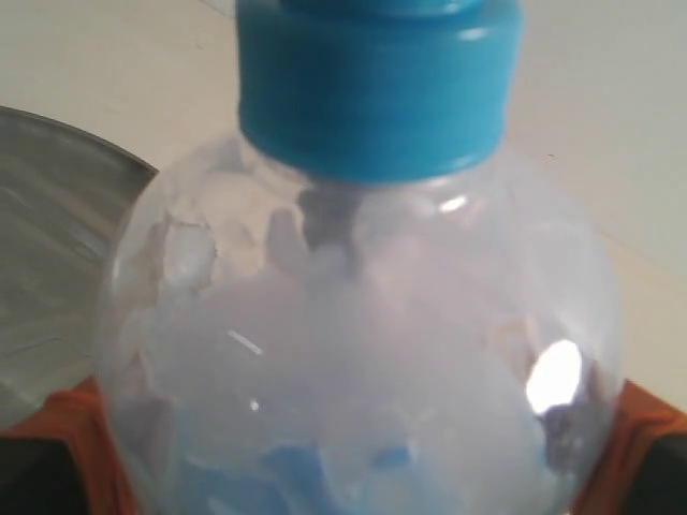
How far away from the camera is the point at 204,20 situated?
19.25 inches

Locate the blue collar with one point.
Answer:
(377,87)

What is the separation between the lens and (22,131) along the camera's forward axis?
29.6cm

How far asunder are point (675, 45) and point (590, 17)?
0.070 meters

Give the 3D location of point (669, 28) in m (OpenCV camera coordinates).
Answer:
(0.259, -0.165, 0.421)

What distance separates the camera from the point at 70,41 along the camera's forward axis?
385 millimetres

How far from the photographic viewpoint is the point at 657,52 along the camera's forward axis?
1.423ft

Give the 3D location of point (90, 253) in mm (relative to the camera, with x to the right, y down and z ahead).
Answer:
(-126, 8, 269)

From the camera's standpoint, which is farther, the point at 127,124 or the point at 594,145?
the point at 594,145

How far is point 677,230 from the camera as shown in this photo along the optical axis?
521 millimetres

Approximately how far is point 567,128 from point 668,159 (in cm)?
9.2

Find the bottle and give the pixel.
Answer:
(355, 311)

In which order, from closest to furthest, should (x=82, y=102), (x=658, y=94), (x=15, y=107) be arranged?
(x=15, y=107) → (x=82, y=102) → (x=658, y=94)

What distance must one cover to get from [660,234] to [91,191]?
0.511 metres

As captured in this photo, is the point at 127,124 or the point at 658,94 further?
the point at 658,94

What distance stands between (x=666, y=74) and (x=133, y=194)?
426 millimetres

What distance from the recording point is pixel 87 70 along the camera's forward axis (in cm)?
37.1

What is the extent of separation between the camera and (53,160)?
295 mm

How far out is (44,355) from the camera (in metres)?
0.227
